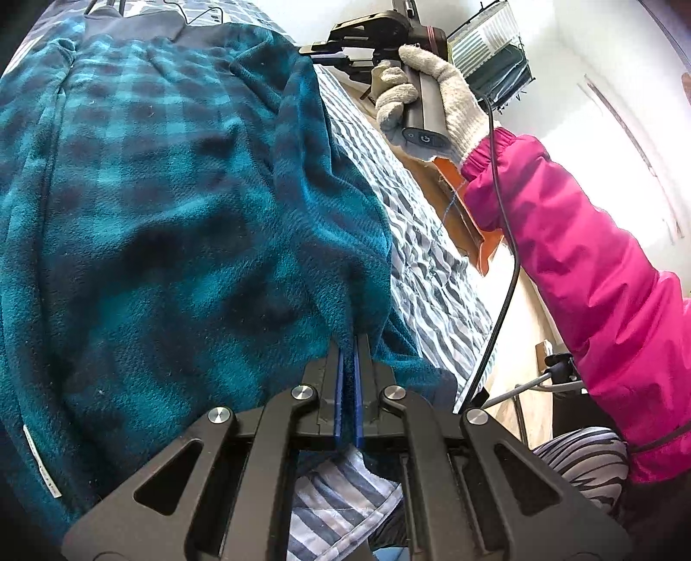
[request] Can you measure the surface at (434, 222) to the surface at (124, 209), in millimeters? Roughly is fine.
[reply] 374 mm or so.
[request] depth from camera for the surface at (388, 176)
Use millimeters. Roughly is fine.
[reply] 374 mm, roughly.
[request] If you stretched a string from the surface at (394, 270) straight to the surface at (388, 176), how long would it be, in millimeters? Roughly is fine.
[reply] roughly 187 mm
